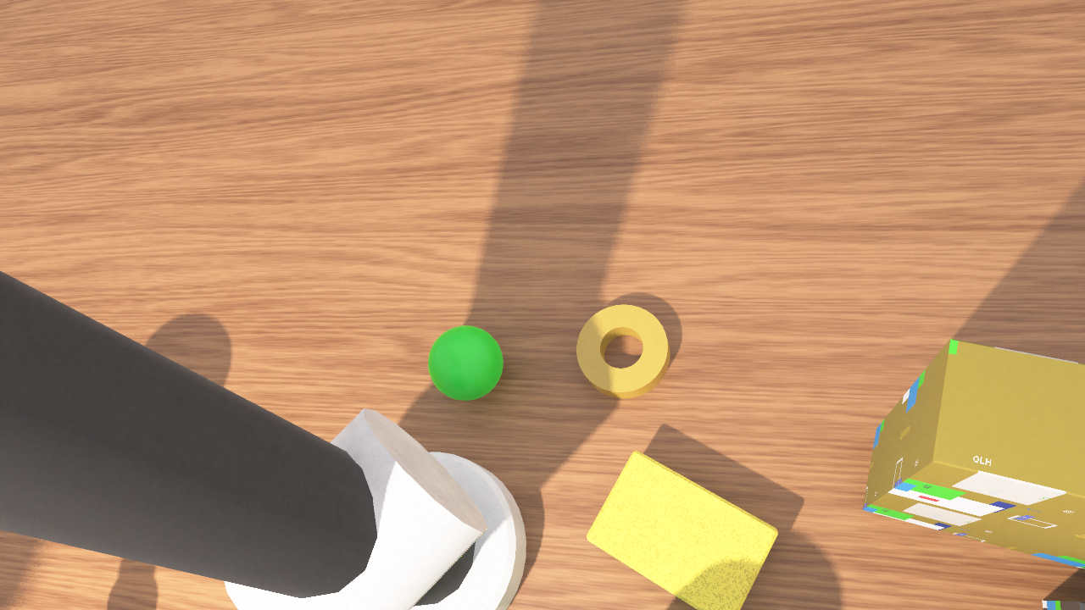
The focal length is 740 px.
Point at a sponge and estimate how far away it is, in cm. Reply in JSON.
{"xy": [681, 535], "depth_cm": 47.7}
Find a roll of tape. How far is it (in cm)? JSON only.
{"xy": [615, 327], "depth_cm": 55.5}
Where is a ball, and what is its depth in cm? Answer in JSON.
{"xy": [465, 363], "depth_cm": 53.7}
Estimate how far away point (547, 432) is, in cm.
56.0
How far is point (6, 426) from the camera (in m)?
0.223
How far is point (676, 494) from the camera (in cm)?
48.7
